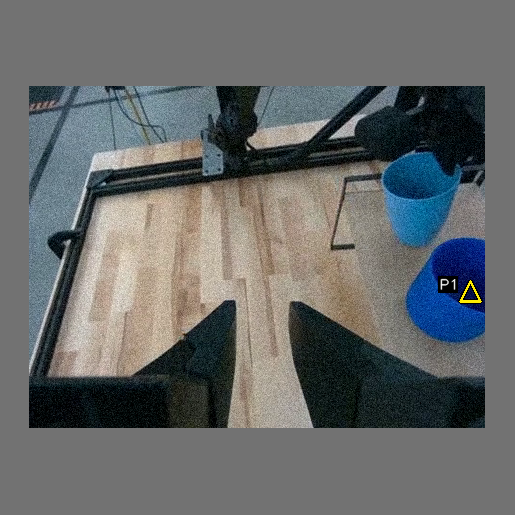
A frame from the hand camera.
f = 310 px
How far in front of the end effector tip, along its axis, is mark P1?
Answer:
About 22 centimetres
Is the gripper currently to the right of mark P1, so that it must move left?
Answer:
No
